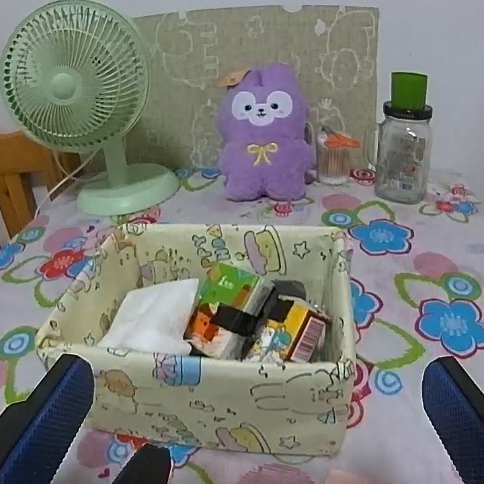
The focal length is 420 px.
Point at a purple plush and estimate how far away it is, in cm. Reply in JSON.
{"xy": [265, 157], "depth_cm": 58.0}
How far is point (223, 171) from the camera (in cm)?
61.0
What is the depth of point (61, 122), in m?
0.484
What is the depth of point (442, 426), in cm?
9.4
